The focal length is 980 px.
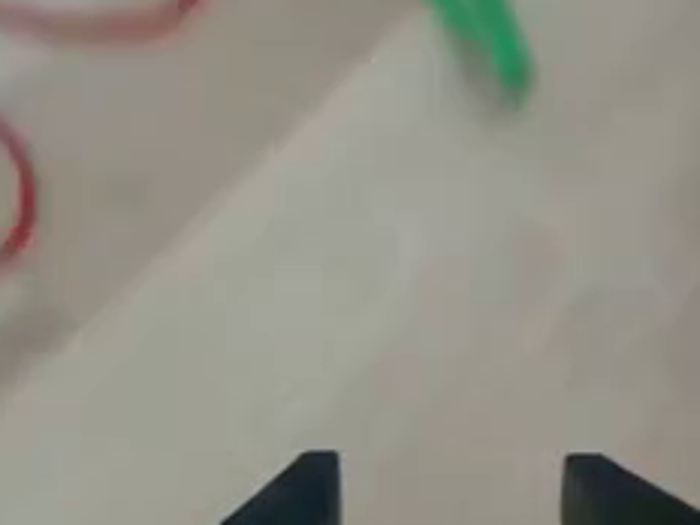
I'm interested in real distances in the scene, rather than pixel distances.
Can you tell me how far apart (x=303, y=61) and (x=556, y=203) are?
0.060 metres

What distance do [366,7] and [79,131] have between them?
0.066 meters

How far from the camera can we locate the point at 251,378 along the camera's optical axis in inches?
7.61

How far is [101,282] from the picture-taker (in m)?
0.199

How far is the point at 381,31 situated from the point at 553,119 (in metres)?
0.040

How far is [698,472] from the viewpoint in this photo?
0.186 metres

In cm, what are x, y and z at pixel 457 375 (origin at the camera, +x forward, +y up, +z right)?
(19.2, -2.2, 2.1)

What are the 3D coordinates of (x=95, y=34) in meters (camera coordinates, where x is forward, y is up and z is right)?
(0.211, 0.048, -0.054)

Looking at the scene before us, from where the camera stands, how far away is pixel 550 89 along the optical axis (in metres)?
0.204

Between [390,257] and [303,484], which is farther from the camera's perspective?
[390,257]

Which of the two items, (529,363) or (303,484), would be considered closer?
(303,484)

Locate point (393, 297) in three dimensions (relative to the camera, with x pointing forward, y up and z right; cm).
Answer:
(19.6, -0.7, 0.9)

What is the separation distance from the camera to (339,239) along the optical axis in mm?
199

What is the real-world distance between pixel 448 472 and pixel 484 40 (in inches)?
3.49

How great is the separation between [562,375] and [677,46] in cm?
7.2

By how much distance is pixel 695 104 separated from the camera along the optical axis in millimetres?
202

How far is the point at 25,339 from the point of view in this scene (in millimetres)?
197

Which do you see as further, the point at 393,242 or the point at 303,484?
the point at 393,242

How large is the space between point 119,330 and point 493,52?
0.095 meters

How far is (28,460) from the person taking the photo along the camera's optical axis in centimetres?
19.1

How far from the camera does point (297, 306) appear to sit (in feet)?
0.643
